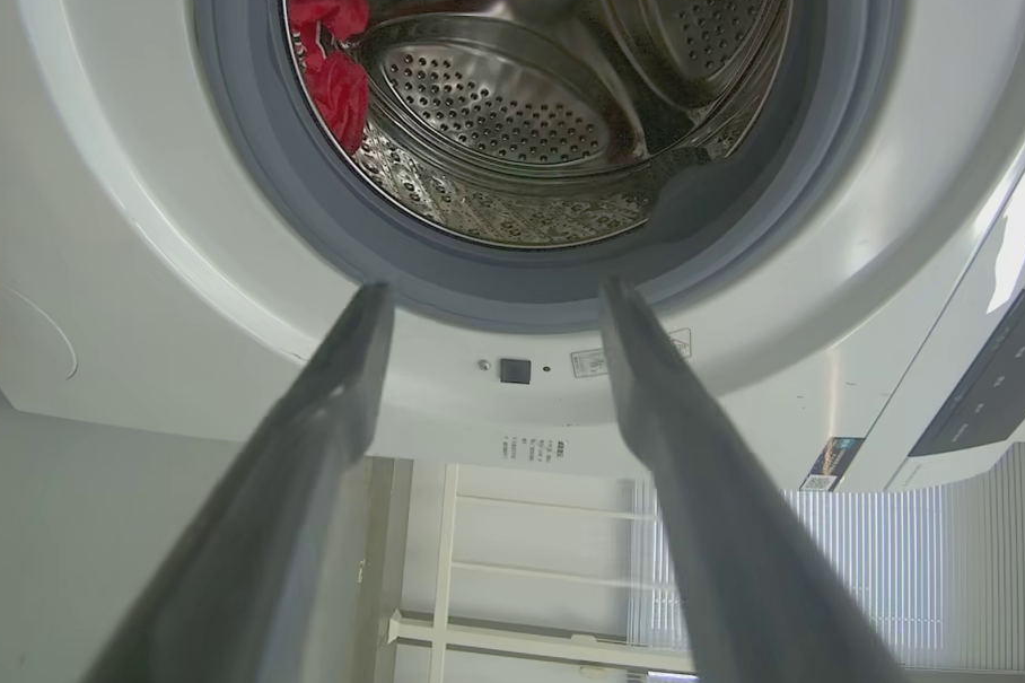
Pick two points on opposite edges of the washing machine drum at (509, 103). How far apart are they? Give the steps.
Real span ≈ 34.6 cm
Endpoints: (216, 103), (874, 103)
Apparent span = 874 − 216 = 658 px
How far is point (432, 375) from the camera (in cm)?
41.7
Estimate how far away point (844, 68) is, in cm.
26.3
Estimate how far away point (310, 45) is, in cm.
41.0
